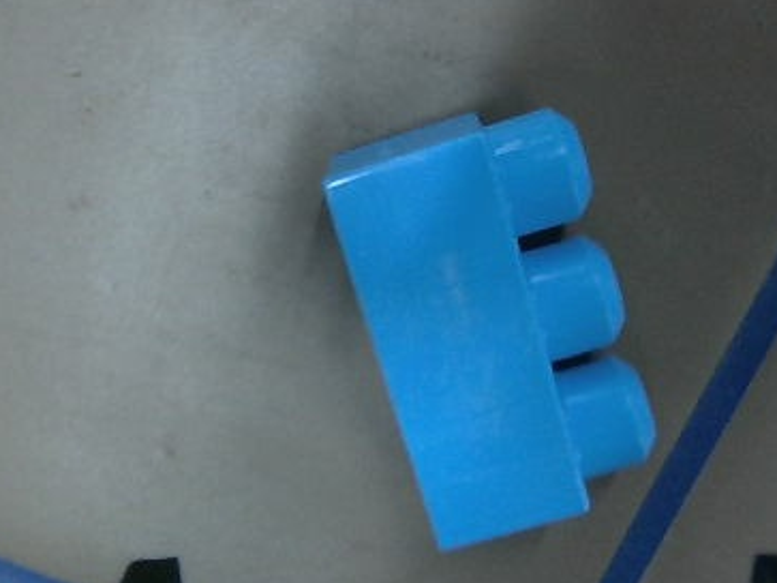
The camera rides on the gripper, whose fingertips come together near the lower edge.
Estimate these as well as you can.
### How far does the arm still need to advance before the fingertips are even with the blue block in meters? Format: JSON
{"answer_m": 0.068}

